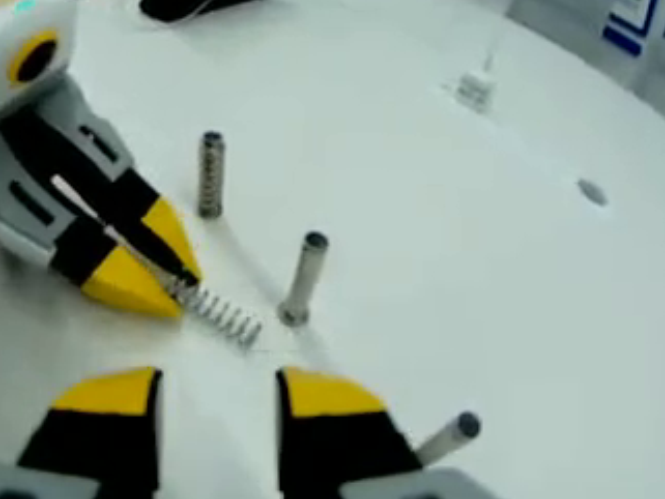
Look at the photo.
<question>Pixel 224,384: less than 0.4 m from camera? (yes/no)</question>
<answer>Yes.</answer>
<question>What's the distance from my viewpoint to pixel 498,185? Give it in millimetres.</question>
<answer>359 mm.</answer>
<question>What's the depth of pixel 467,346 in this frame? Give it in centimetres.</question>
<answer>24.0 cm.</answer>
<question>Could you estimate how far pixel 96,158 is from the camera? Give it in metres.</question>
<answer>0.184 m.</answer>
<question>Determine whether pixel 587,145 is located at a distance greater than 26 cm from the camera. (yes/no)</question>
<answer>Yes.</answer>
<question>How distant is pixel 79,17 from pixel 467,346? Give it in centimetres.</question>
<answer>60.1 cm.</answer>
